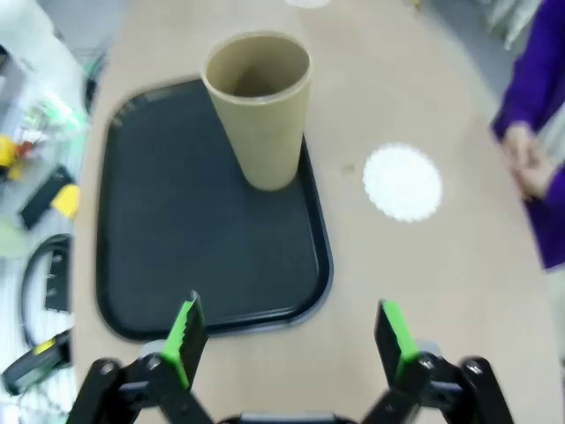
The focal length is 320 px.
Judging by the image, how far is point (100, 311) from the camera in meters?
0.298

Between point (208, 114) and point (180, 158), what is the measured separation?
0.238 ft

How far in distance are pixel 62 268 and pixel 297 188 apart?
439 millimetres

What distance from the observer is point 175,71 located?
17.24 inches

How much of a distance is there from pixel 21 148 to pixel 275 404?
716 millimetres

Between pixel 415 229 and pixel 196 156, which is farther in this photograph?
pixel 196 156

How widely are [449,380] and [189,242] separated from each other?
0.991ft

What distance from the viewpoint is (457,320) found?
30.2 cm

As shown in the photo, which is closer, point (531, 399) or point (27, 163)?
point (531, 399)

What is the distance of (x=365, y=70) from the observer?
0.430 metres

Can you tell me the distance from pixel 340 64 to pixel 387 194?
22.0cm

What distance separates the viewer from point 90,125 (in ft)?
1.333

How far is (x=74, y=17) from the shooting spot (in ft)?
6.329

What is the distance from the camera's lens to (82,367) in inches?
11.27

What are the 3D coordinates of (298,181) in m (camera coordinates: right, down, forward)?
(0.013, -0.044, 0.361)

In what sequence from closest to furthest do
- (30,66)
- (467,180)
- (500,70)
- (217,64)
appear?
(217,64)
(467,180)
(30,66)
(500,70)

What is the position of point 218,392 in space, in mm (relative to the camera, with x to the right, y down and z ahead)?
(-68, 171, 282)

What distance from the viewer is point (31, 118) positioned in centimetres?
53.3

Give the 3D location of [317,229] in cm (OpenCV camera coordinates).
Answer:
(3.2, 1.0, 33.7)

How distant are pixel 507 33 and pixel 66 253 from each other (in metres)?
2.844

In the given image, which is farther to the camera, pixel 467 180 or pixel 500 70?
pixel 500 70

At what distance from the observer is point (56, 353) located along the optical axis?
38.5 cm

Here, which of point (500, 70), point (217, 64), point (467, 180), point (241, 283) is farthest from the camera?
point (500, 70)
